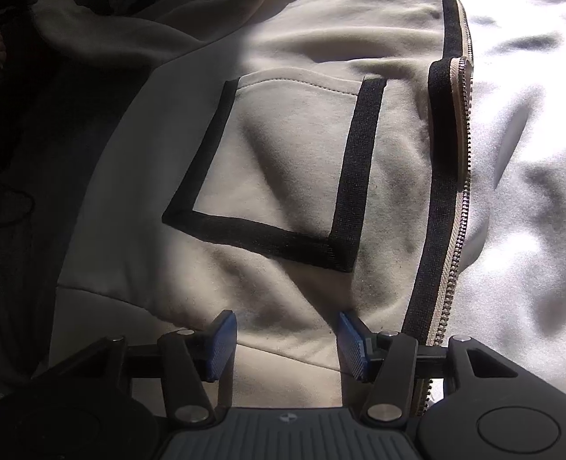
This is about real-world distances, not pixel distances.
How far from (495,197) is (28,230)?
0.415 m

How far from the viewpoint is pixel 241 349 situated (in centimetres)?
15.5

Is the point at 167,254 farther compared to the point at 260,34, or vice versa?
the point at 260,34

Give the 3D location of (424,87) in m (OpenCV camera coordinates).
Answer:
(0.091, -0.093, 0.186)

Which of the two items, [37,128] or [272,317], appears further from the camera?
[37,128]

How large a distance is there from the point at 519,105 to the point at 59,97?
554mm

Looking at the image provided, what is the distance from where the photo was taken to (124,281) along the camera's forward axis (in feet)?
0.624

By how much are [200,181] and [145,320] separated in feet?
0.305

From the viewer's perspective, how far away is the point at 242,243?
0.177m

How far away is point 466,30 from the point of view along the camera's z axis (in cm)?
20.0

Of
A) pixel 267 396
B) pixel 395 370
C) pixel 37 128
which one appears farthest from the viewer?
pixel 37 128

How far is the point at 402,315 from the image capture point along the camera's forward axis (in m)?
0.141

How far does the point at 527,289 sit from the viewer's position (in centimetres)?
12.5

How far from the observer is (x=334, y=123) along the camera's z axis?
0.643 feet

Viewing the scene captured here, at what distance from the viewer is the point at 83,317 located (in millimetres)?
190

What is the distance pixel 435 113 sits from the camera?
0.566 feet

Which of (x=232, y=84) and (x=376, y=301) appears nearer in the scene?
(x=376, y=301)

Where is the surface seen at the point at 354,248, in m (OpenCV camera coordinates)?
(0.035, 0.009, 0.159)

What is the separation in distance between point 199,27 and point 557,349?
1.332ft

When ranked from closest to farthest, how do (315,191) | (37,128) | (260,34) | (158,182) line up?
(315,191), (158,182), (260,34), (37,128)

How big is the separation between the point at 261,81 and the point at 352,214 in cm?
13.3

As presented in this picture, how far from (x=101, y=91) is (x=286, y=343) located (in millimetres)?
370

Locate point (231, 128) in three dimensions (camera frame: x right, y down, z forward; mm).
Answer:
(-35, -70, 218)
